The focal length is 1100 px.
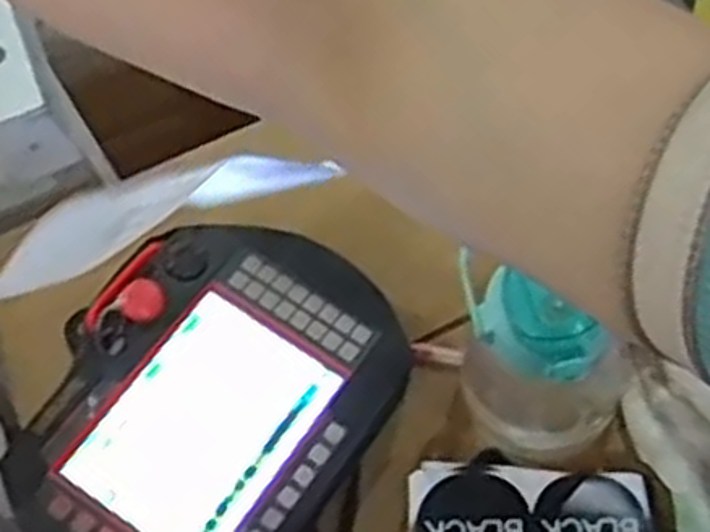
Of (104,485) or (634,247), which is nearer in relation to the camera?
(634,247)

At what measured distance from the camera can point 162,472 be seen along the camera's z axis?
790mm

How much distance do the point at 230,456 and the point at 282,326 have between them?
0.328 feet

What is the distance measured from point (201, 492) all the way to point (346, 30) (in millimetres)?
576

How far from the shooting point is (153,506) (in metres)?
0.78

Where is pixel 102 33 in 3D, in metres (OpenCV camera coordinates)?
(-0.067, -0.063, 0.301)

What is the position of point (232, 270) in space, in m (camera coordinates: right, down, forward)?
(-0.091, 0.003, 0.835)

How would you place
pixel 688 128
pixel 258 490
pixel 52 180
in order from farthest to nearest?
pixel 52 180
pixel 258 490
pixel 688 128

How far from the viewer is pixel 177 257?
82.5cm

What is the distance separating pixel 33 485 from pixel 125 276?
165 mm

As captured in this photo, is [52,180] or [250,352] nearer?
[250,352]

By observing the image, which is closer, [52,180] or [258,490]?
[258,490]

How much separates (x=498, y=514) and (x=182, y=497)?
8.73 inches

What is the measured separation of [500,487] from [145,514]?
9.74 inches

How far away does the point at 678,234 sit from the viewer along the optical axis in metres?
0.22

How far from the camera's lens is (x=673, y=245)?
0.22 m

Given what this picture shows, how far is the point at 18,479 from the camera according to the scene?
0.78 metres

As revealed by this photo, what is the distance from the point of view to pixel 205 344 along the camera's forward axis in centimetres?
82.2

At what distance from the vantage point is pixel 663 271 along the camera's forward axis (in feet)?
0.74

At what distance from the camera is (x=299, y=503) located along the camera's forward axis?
0.77 m

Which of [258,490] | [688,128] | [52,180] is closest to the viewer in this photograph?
[688,128]

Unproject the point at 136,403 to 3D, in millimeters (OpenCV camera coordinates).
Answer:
(-154, 97, 806)

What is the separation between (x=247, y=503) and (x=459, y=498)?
14.9 cm
